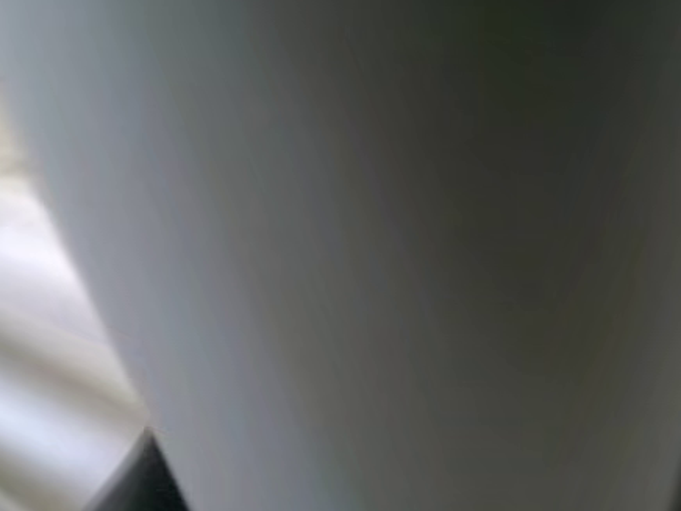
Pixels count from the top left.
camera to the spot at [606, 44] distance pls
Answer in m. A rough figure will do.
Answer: 0.05
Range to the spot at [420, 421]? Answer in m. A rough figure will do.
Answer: 0.06
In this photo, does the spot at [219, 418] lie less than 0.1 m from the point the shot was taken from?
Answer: yes
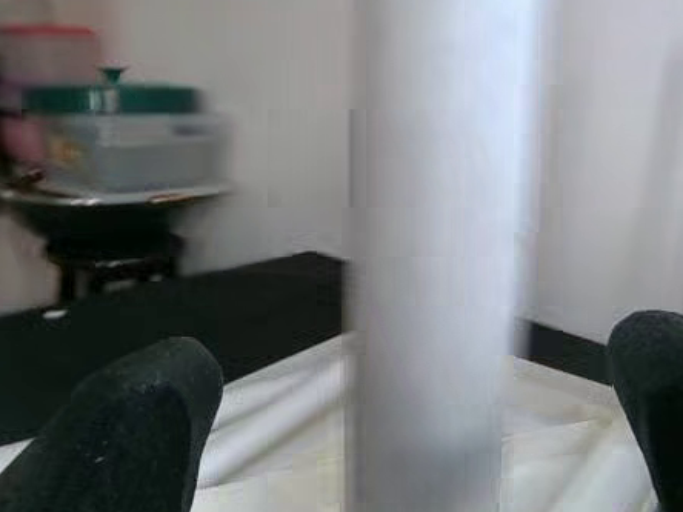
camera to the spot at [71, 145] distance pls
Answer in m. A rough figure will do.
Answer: 0.94
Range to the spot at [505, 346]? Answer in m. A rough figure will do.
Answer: 0.10
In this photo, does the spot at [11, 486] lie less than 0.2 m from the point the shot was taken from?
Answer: yes
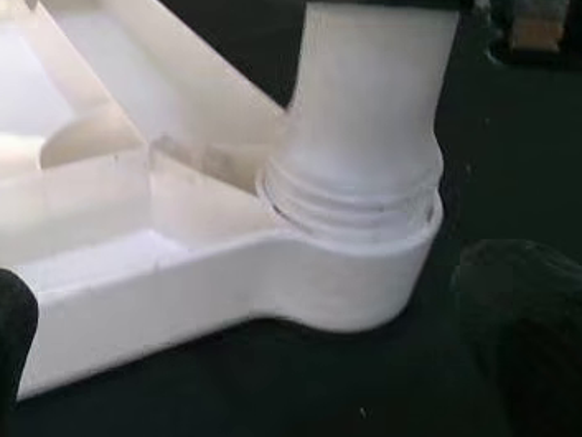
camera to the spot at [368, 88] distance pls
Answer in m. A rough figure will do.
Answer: 0.18
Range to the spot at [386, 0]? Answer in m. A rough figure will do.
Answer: 0.15
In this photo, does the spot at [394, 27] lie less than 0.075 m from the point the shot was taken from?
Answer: no
